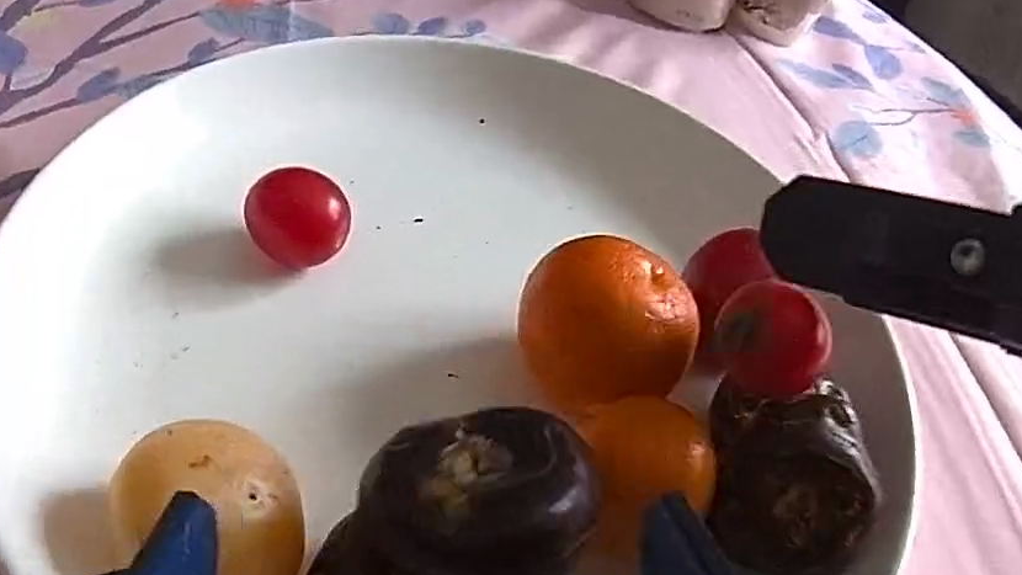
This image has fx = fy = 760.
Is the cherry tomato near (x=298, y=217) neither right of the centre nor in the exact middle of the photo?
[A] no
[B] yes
[B] yes

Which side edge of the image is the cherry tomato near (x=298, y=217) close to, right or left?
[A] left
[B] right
[A] left

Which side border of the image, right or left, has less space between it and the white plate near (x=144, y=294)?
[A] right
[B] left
[B] left

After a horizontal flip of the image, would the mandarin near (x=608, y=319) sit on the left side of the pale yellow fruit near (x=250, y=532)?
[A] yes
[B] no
[A] yes

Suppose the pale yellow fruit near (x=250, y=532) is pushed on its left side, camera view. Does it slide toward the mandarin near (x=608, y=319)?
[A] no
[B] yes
[B] yes

